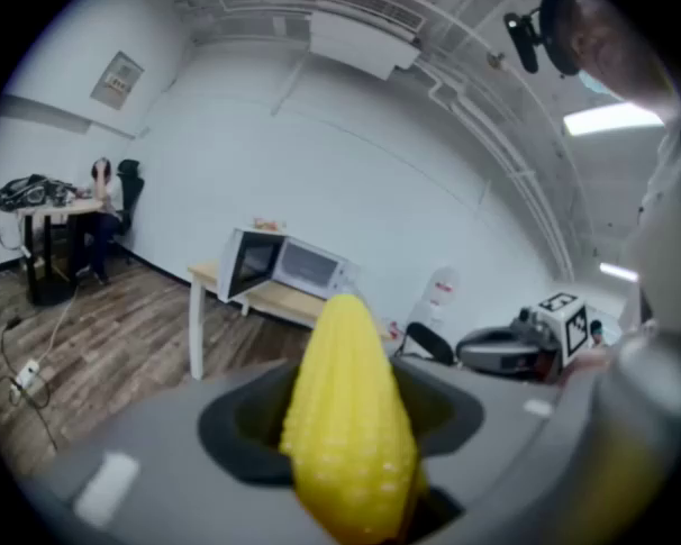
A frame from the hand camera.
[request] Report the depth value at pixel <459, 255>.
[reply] 1.97m
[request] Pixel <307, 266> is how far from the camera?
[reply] 0.87m
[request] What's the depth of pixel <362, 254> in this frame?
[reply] 1.73m
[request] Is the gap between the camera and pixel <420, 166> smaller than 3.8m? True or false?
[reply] True
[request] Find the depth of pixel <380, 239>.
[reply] 1.73m
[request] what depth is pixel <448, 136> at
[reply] 1.60m
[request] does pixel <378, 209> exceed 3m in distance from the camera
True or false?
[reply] False
